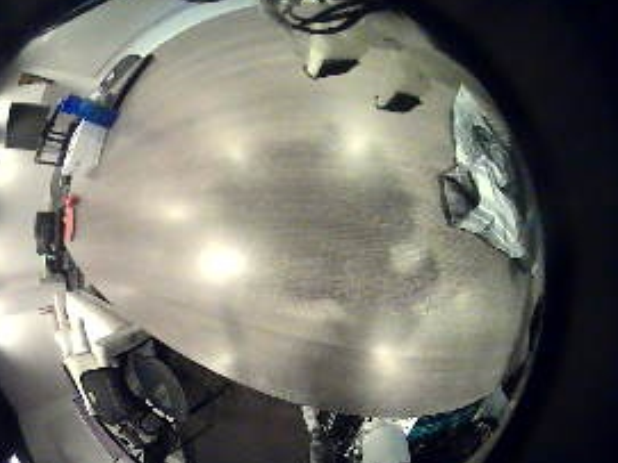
Between pixel (151, 370) and pixel (320, 388), the one that comes first in depth is pixel (320, 388).
The distance from the camera to pixel (336, 347) is 170 millimeters.
Pixel (381, 242) has a depth from the camera of 186 millimeters.
The distance from the camera to pixel (283, 384) is 163 millimeters.
From the viewpoint of this photo, pixel (251, 181) is 203 millimeters away.
